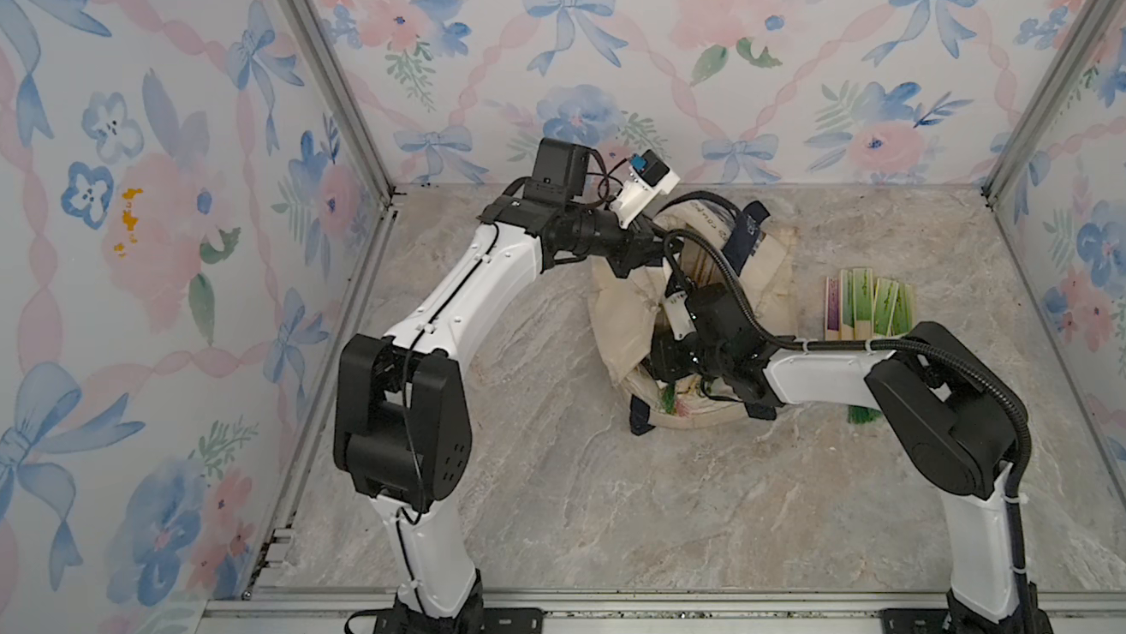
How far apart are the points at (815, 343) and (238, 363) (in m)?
0.735
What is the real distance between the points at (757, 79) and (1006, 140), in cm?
49.7
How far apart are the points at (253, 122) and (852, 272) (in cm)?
94.1
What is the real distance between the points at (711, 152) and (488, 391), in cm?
59.1
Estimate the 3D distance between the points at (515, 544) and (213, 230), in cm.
54.8
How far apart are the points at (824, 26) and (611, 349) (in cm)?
61.1
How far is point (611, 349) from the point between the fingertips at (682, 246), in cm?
18.5
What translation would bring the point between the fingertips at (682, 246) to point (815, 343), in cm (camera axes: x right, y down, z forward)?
13.7, 10.6, -15.3
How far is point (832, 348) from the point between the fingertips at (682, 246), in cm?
25.6
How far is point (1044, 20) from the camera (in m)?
1.006
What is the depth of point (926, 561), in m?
0.822
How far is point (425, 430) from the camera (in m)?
0.489
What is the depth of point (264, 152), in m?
0.909
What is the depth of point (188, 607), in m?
0.762
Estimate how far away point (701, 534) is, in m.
0.839
